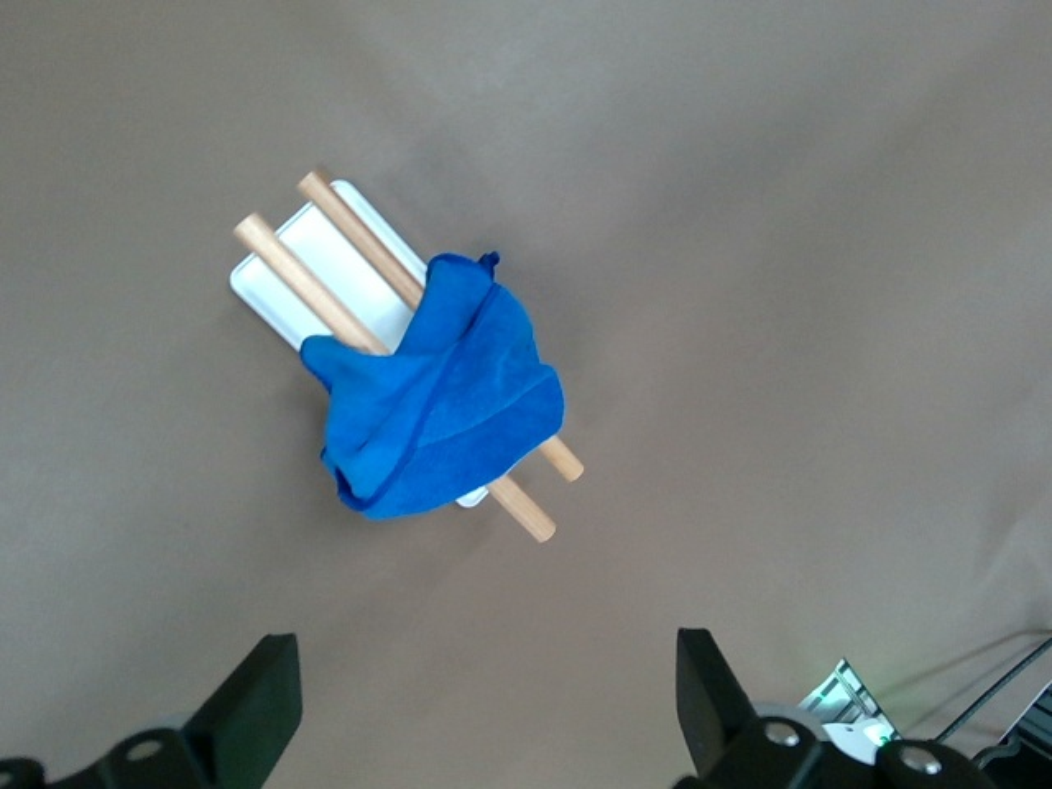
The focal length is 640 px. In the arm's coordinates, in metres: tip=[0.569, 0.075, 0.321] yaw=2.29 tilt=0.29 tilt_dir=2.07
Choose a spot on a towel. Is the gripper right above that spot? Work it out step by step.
Towel: pixel (434, 403)
Going straight down, the gripper lands at: (414, 471)
Error right in the picture ~ 0.011 m
Error up in the picture ~ 0.037 m
Picture right, in the arm's axes = (cos(yaw), sin(yaw)) = (cos(2.29), sin(2.29)) = (-0.659, 0.752)
Picture up, in the arm's axes = (-sin(yaw), cos(yaw)) = (-0.752, -0.659)
Move = error right * picture right + error up * picture up = 0.011 * (-0.659, 0.752) + 0.037 * (-0.752, -0.659) = (-0.035, -0.016) m
New position = tip + move = (0.569, 0.075) + (-0.035, -0.016) = (0.534, 0.059) m
Distance to move = sqrt((-0.035)**2 + (-0.016)**2) = 0.038 m
Lined up (within 0.02 m)? 0.038 >= 0.02, so no
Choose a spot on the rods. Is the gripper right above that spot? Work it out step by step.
Rods: pixel (281, 260)
Going straight down, the gripper lands at: (414, 471)
Error right in the picture ~ -0.058 m
Error up in the picture ~ 0.110 m
Picture right, in the arm's axes = (cos(yaw), sin(yaw)) = (cos(2.29), sin(2.29)) = (-0.659, 0.752)
Picture up, in the arm's axes = (-sin(yaw), cos(yaw)) = (-0.752, -0.659)
Move = error right * picture right + error up * picture up = -0.058 * (-0.659, 0.752) + 0.110 * (-0.752, -0.659) = (-0.044, -0.116) m
New position = tip + move = (0.569, 0.075) + (-0.044, -0.116) = (0.525, -0.041) m
Distance to move = sqrt((-0.044)**2 + (-0.116)**2) = 0.124 m
Lined up (within 0.02 m)? 0.124 >= 0.02, so no
